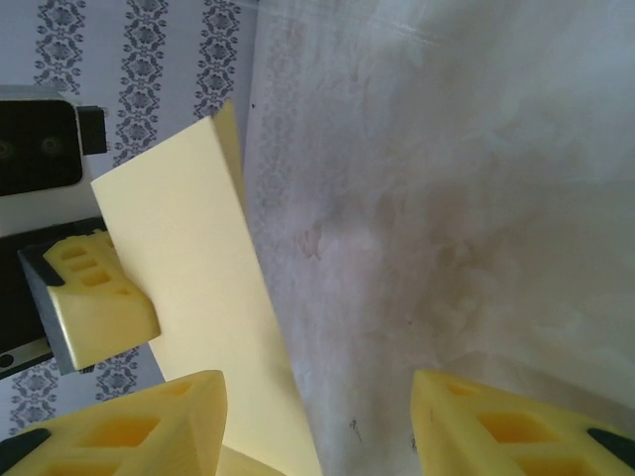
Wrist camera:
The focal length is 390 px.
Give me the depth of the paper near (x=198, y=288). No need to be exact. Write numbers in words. twelve centimetres
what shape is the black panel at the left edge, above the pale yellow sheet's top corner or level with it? The visible part is roughly rectangular with rounded corners.
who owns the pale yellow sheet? can't tell from the photo
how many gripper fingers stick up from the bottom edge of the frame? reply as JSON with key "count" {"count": 2}
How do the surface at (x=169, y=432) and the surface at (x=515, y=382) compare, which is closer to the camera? the surface at (x=169, y=432)
